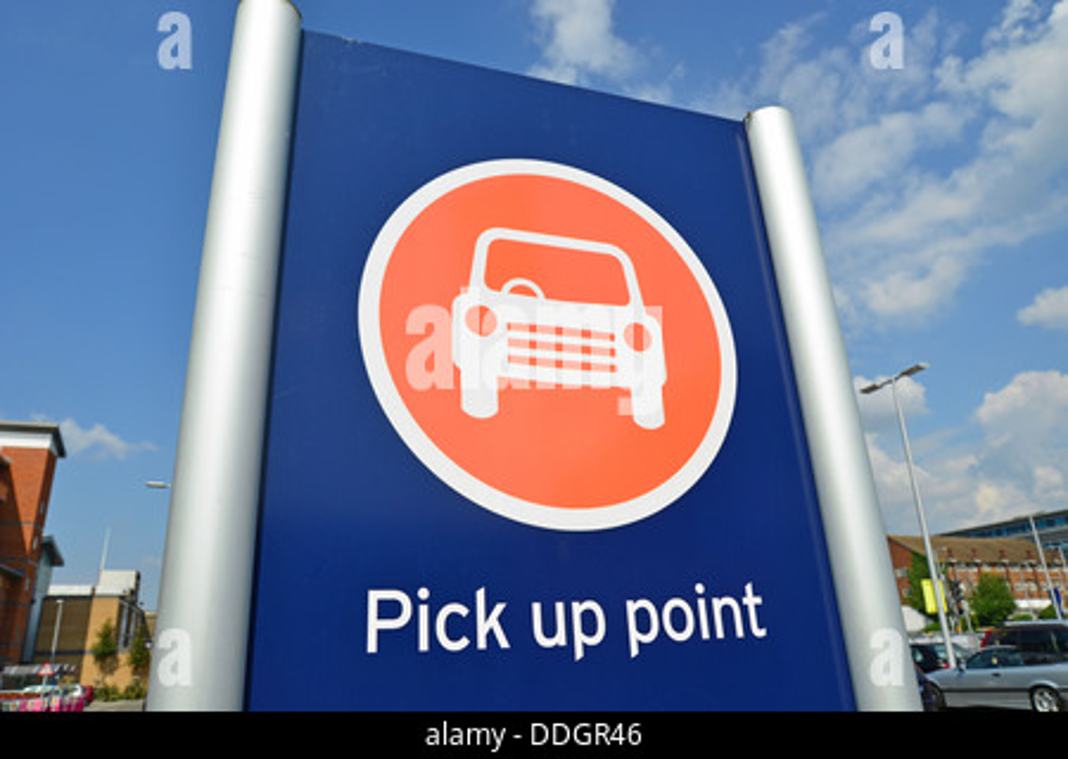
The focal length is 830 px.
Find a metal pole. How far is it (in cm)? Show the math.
Pixel: (831, 425)
Endpoints: (770, 107), (893, 710)
Size in pixels = √((893 − 770)² + (710 − 107)²) = 615 px
Real size ≈ 140.9 cm
Distance = focal length × real size ÷ size in pixels = 830 × 140.9 ÷ 615 = 190.2 cm
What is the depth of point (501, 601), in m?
1.576
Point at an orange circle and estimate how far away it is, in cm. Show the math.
Pixel: (547, 416)
Endpoints: (411, 219), (675, 473)
Size in pixels = √((675 − 411)² + (473 − 219)²) = 366 px
Real size ≈ 78.1 cm
Distance = focal length × real size ÷ size in pixels = 830 × 78.1 ÷ 366 = 177.1 cm
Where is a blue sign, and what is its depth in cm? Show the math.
Pixel: (528, 409)
Endpoints: (423, 58), (623, 708)
Size in pixels = √((623 − 423)² + (708 − 58)²) = 680 px
Real size ≈ 142.8 cm
Distance = focal length × real size ÷ size in pixels = 830 × 142.8 ÷ 680 = 174.3 cm
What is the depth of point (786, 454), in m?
1.930
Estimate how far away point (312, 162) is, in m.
1.756
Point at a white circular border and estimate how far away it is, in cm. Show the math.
Pixel: (459, 473)
Endpoints: (388, 221), (682, 492)
Size in pixels = √((682 − 388)² + (492 − 221)²) = 400 px
Real size ≈ 80.9 cm
Distance = focal length × real size ÷ size in pixels = 830 × 80.9 ÷ 400 = 167.9 cm
